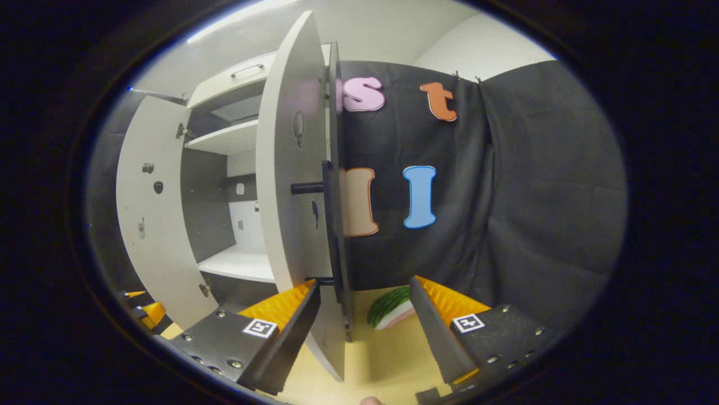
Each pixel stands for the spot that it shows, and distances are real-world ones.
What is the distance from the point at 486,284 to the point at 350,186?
0.981 meters

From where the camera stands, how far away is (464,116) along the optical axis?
2.140 ft

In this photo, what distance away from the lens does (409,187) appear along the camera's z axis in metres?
0.722

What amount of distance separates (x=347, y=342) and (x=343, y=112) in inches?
40.16

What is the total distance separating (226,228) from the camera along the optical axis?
23.80 inches

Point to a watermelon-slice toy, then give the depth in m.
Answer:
[390, 308], 0.535 m

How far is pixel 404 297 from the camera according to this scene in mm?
540

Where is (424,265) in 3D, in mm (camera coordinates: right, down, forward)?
(315, 317, 788)

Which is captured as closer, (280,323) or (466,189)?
(280,323)

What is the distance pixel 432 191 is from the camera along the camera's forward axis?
2.381ft

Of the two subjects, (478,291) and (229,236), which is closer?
(229,236)

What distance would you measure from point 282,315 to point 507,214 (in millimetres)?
929

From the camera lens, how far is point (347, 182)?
716 mm

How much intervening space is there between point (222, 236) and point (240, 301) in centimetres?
31.0

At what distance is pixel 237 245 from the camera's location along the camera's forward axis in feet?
2.125

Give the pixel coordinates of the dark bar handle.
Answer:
[334,225]

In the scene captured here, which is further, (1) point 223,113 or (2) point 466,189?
(2) point 466,189

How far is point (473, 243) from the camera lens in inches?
30.12

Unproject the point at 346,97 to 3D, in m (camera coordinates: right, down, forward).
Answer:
(-0.057, -0.547, 0.647)
